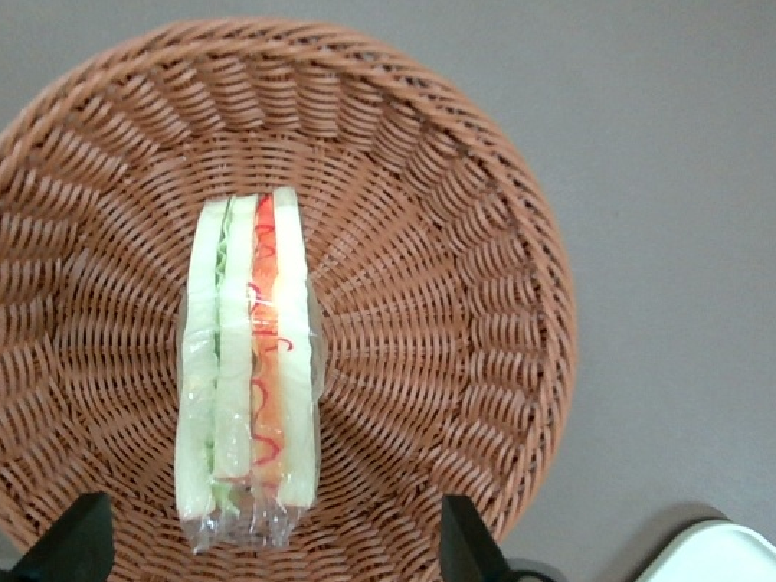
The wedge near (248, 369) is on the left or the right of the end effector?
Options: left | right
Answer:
left
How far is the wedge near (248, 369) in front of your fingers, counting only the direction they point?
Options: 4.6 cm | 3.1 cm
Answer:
4.6 cm
